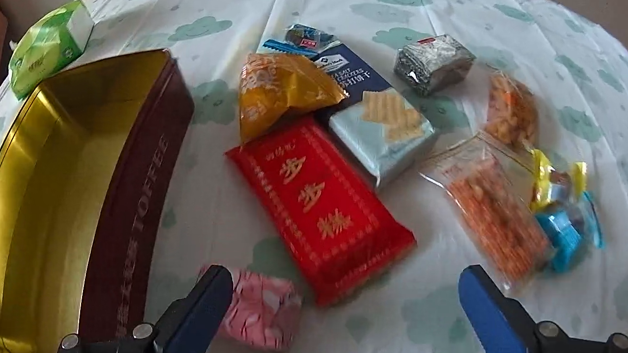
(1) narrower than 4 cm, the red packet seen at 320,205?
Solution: nope
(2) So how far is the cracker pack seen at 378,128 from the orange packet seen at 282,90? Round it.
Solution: 6 cm
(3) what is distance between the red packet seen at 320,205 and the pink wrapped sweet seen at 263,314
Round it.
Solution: 6 cm
